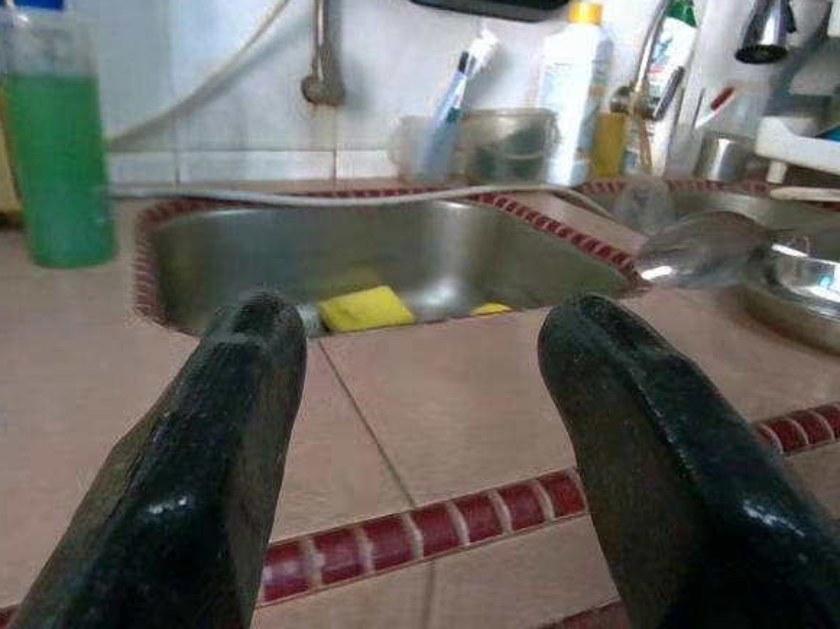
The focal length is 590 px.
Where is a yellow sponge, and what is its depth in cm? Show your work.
Location: (375, 307)
Endpoints: (320, 314), (403, 303)
Span in the image = √((403 − 320)² + (314 − 303)²) = 84 px
Real span ≈ 9.9 cm
Distance = focal length × real span / span in the image = 590 × 9.9 / 84 = 69.5 cm
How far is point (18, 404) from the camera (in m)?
0.268
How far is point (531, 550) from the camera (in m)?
0.230
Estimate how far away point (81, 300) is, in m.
0.372
